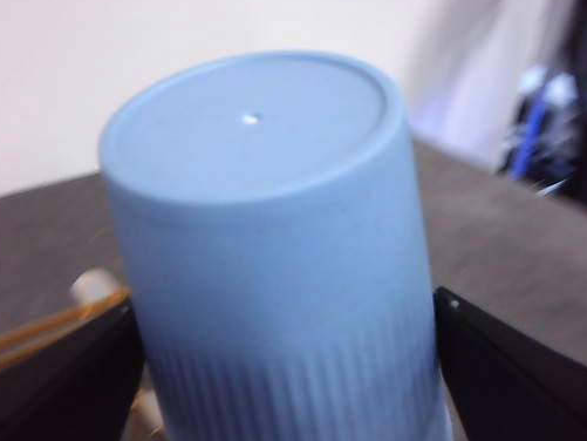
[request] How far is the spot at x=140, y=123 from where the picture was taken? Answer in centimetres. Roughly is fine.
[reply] 10 cm
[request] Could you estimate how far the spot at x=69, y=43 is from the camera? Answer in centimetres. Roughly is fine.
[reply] 61 cm
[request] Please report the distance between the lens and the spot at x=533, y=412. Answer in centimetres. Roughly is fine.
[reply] 9 cm
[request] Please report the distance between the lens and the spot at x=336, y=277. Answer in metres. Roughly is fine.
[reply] 0.09 m
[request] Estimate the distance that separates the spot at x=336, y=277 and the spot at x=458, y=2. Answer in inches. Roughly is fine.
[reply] 42 in
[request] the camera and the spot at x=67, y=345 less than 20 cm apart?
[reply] yep
